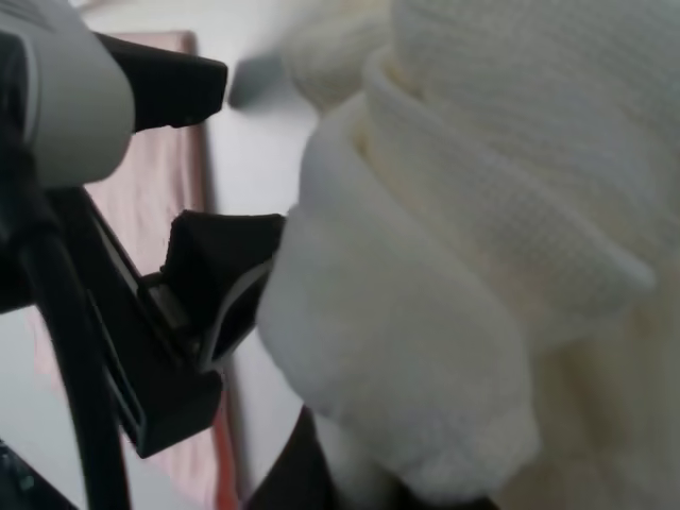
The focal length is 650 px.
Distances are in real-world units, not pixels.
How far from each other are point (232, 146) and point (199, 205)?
3.3cm

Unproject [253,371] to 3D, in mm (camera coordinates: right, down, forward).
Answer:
(-43, 55, 312)

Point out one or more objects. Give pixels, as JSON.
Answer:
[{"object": "cream cloth", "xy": [478, 267]}]

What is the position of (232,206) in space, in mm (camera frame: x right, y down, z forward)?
(-49, -22, 286)

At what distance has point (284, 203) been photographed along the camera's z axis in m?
0.258

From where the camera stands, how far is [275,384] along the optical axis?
0.993 feet

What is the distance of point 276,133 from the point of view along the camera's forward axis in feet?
0.813

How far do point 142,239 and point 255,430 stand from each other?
11.1 cm

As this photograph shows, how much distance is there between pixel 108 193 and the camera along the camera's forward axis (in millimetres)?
333

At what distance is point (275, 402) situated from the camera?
30.7cm

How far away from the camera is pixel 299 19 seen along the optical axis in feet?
0.719

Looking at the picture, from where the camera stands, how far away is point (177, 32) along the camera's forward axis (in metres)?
0.269

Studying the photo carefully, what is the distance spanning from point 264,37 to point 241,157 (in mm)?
54

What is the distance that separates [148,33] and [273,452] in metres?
0.203

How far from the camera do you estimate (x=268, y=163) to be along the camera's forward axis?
0.258 metres
